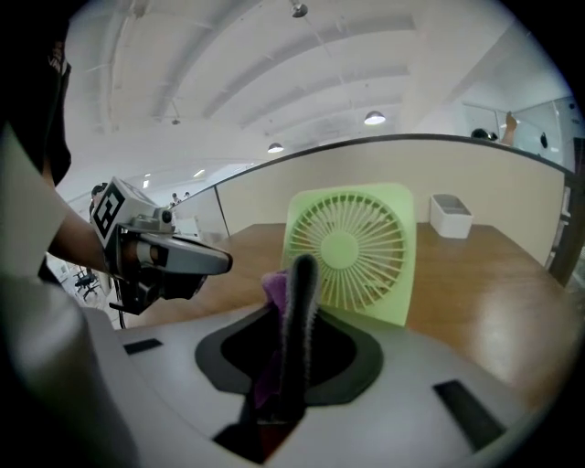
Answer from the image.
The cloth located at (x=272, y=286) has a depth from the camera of 0.100 m.
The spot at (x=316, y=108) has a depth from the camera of 3.298 m.
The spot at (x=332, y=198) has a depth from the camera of 0.134 m.
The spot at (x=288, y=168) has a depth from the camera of 0.501 m.
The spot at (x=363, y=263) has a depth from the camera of 0.108 m.
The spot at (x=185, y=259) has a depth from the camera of 0.117 m.
